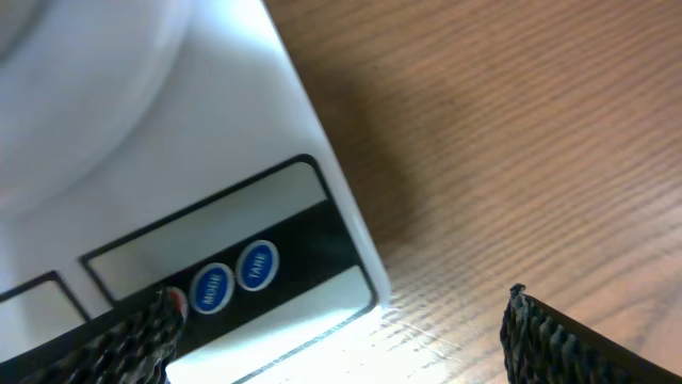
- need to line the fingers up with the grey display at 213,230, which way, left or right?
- left
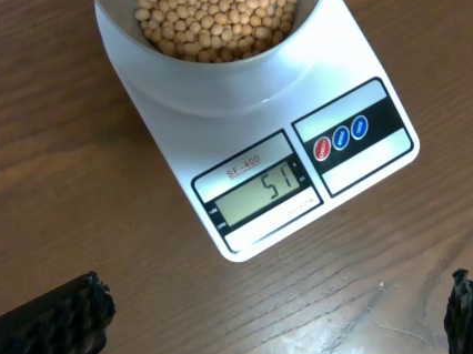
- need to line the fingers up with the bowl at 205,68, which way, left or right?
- left
